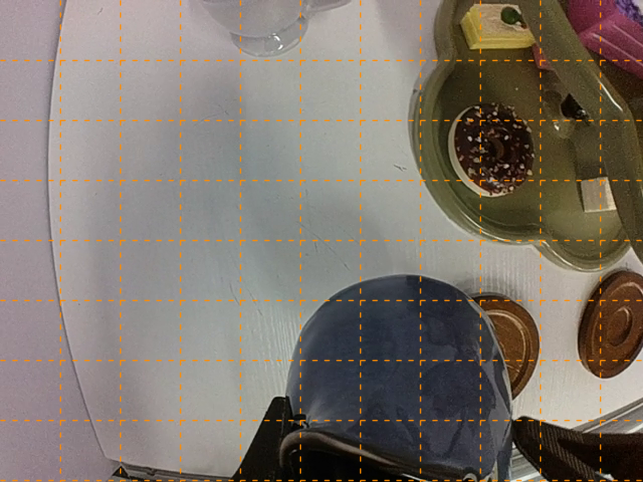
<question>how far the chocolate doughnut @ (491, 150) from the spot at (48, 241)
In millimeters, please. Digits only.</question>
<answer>386</answer>
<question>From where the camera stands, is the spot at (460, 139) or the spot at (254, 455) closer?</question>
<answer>spot at (254, 455)</answer>
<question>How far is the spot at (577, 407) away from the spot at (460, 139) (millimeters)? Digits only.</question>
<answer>300</answer>
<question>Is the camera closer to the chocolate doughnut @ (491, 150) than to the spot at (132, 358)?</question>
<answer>Yes</answer>
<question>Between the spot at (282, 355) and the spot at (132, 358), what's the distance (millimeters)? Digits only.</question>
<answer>140</answer>
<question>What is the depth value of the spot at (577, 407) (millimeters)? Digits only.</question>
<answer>249</answer>
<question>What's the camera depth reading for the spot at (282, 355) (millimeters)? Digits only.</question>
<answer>257</answer>
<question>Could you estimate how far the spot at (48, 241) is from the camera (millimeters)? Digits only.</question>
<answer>264</answer>
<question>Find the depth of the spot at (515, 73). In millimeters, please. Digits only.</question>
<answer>231</answer>
